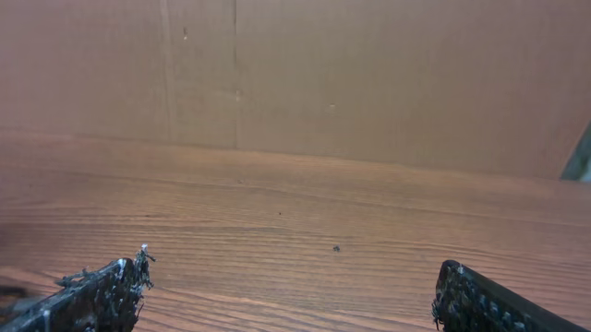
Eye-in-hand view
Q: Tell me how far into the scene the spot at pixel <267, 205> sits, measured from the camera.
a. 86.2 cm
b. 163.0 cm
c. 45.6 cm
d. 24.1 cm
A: c.
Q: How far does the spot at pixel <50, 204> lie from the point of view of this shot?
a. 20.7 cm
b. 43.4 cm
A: b.
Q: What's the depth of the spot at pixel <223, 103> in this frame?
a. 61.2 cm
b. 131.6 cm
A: a.
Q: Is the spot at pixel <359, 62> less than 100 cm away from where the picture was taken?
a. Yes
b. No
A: a.
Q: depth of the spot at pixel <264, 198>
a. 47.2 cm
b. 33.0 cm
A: a.
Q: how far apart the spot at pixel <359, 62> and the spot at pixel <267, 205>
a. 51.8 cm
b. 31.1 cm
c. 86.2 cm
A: b.
